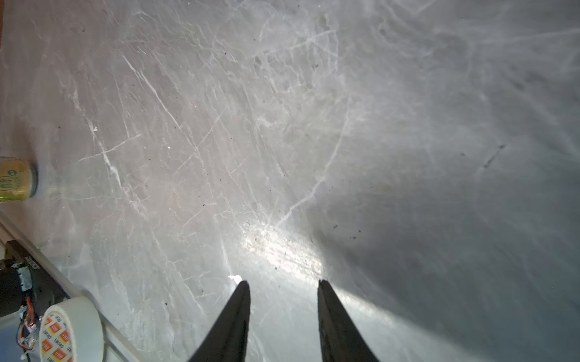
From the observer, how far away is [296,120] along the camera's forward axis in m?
0.139

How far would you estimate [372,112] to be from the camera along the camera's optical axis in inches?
4.71

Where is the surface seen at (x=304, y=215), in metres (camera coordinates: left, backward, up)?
(-0.014, -0.137, -0.024)

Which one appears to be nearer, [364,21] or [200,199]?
[364,21]

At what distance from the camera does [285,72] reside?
0.469ft

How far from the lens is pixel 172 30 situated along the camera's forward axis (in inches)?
7.56

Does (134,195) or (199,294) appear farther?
(134,195)

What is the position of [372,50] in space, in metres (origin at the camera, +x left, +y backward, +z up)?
(-0.052, -0.119, 0.069)

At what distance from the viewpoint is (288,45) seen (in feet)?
0.465

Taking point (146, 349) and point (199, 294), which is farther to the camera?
point (146, 349)

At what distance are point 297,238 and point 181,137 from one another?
0.134 m

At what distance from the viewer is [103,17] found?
0.243m

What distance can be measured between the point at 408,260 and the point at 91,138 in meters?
0.350

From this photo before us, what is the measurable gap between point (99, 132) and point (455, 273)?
35.3 cm

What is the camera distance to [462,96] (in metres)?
0.102

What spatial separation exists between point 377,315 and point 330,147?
97 millimetres

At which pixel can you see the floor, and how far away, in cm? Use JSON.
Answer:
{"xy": [282, 125], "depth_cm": 14.4}

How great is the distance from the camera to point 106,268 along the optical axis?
0.237 metres
